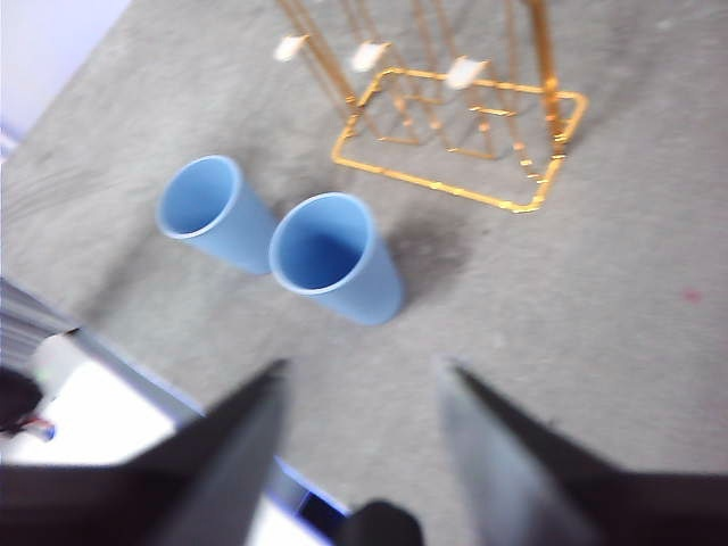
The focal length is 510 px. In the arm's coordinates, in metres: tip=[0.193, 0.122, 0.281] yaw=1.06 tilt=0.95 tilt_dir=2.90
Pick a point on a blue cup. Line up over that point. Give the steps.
Blue cup: pixel (330, 255)
Going straight down, the gripper lands at: (505, 498)
Error right in the image ≈ -0.119 m
Error up in the image ≈ 0.188 m
Image right, in the arm's axes = (cos(yaw), sin(yaw)) = (cos(1.06), sin(1.06)) = (0.489, 0.872)
Image up, in the arm's axes = (-sin(yaw), cos(yaw)) = (-0.872, 0.489)
Move = error right · image right + error up · image up = -0.119 · (0.489, 0.872) + 0.188 · (-0.872, 0.489) = (-0.222, -0.012) m
New position = tip + move = (0.193, 0.122) + (-0.222, -0.012) = (-0.029, 0.110) m
Distance to move = √((-0.222)² + (-0.012)²) = 0.222 m
Lined up before the move (within 0.02 m)? 0.222 ≥ 0.02, so no
